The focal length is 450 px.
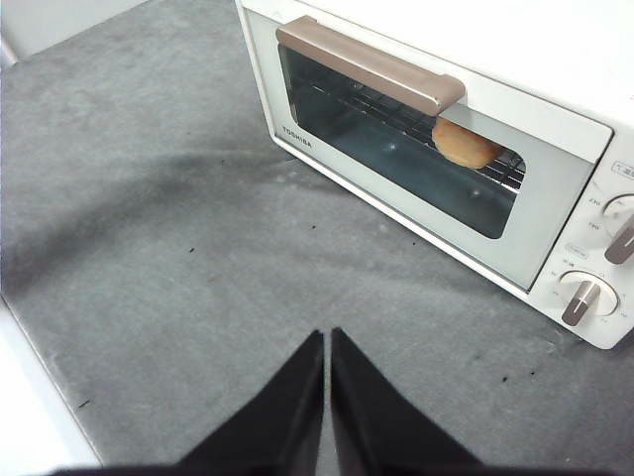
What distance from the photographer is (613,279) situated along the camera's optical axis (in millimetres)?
267

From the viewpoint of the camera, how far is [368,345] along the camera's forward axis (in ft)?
1.214

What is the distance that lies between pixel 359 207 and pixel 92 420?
0.299 metres

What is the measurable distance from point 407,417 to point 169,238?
41.9 centimetres

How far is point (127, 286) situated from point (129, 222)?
3.16 inches

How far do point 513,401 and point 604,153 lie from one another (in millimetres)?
198

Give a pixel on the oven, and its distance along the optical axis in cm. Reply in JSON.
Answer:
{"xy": [416, 213], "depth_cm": 39.0}

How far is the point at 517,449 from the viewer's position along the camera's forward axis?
0.314m

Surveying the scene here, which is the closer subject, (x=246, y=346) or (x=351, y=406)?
(x=351, y=406)

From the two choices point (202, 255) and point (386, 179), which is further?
point (202, 255)

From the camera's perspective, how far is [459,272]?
0.402 metres

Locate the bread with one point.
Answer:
(464, 146)

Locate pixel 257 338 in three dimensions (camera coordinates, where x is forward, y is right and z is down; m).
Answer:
(0.384, -0.058, 0.088)

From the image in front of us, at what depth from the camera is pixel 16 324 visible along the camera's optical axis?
16.33 inches

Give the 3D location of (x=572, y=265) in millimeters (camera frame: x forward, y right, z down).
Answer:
(284, 156, 18)

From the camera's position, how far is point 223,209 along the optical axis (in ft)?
1.558

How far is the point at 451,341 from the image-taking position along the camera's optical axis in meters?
0.365

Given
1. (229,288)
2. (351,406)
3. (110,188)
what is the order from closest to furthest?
1. (351,406)
2. (229,288)
3. (110,188)

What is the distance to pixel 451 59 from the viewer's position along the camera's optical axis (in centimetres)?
25.3
